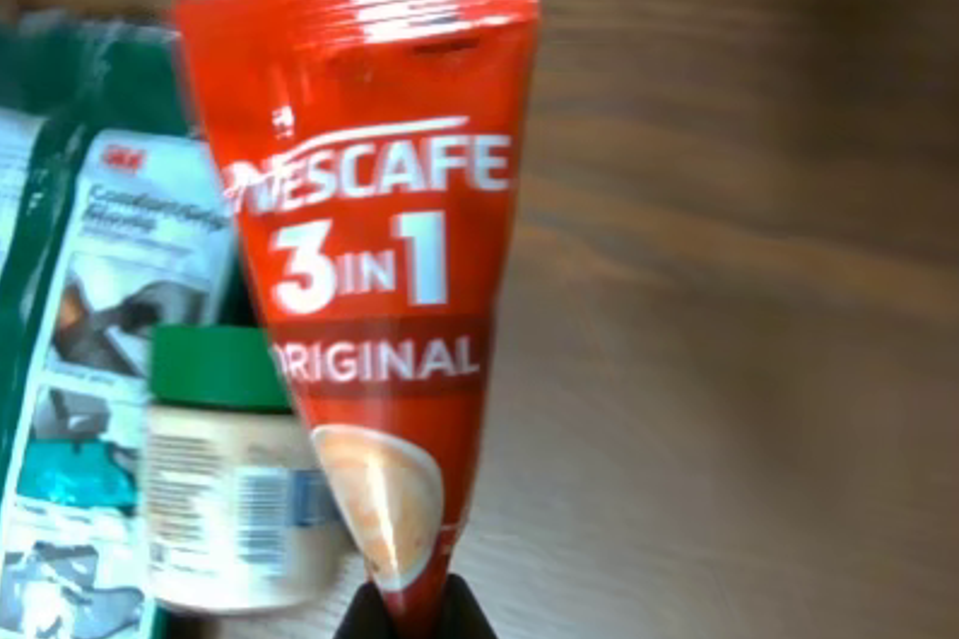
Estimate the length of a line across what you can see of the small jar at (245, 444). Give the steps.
Real size ~ 8.2 cm
Endpoints: (245, 326), (245, 613)
Apparent size = 613 - 326 = 287 px
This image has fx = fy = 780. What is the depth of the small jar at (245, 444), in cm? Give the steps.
Depth = focal length * real size / apparent size = 780 * 8.2 / 287 = 22.3 cm
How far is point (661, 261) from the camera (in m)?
0.247
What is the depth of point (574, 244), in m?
0.255
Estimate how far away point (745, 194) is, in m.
0.240
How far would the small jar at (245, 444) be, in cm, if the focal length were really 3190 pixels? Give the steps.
Depth = focal length * real size / apparent size = 3190 * 8.2 / 287 = 91.1 cm
